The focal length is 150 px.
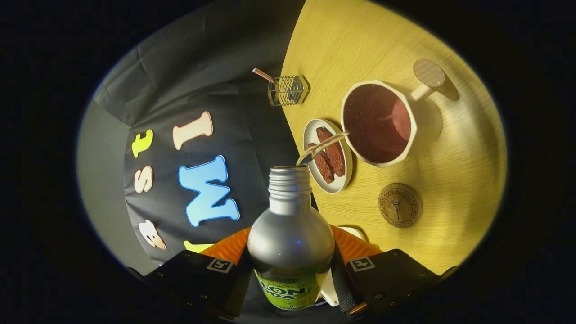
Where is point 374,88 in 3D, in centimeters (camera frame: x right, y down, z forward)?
(7.2, -8.0, 9.6)

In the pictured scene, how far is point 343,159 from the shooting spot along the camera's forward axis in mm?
267

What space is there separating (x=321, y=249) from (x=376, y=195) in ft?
0.621

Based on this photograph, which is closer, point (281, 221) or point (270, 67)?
point (281, 221)

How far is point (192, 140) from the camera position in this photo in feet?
2.046

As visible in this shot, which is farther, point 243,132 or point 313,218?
point 243,132

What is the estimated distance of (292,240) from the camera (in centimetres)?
8.1

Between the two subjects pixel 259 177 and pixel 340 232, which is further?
pixel 259 177

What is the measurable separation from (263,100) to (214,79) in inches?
14.13

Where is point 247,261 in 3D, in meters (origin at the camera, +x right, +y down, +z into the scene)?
(-0.033, 0.081, 0.086)

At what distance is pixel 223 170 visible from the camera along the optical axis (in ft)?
1.975

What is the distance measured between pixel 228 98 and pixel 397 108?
2.745 ft

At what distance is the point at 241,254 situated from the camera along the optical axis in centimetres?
8.2

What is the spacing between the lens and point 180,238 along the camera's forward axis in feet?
1.598

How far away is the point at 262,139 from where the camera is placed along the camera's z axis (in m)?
0.655

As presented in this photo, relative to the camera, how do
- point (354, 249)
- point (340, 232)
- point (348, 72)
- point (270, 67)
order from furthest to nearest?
point (270, 67) > point (348, 72) > point (340, 232) > point (354, 249)

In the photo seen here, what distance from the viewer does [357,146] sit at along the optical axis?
125 mm

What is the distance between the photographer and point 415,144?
0.072m

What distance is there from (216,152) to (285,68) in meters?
0.533

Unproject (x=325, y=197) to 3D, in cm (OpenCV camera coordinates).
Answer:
(9.7, 9.9, 41.6)

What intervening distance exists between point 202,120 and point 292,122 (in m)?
0.497

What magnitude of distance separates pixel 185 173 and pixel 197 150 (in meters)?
0.142

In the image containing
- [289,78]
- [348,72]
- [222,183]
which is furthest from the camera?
[222,183]
